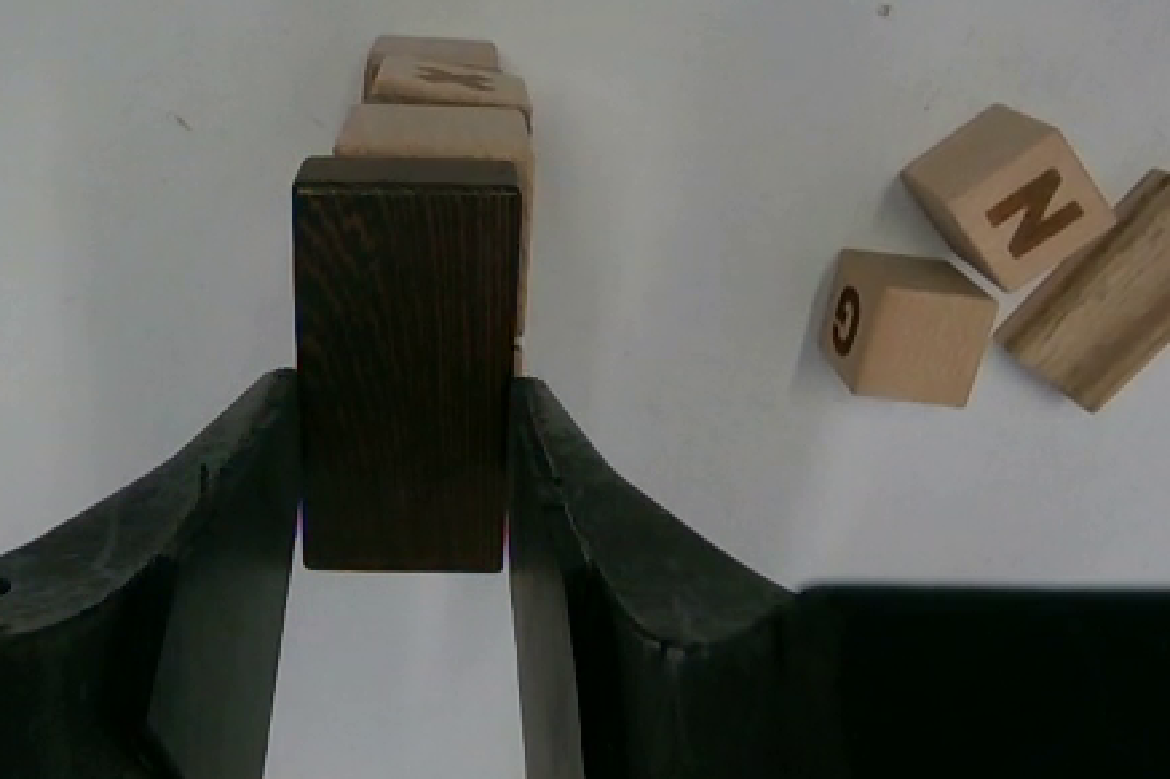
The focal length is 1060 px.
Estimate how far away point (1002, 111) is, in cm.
26.1
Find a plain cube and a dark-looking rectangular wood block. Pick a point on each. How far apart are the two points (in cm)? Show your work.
Plain cube: pixel (906, 333), depth ≈ 25.7 cm
Dark-looking rectangular wood block: pixel (405, 244), depth ≈ 14.0 cm
Offset across the image ≈ 12.0 cm
Depth offset = 25.7 - 14.0 = 11.7 cm
Straight-line distance = √(offset across the image² + depth offset²) = √(12.0² + 11.7²) = 16.8 cm
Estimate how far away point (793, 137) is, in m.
0.27
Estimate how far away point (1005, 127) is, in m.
0.26
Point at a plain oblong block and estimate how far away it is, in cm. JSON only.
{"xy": [1125, 298], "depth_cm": 26.8}
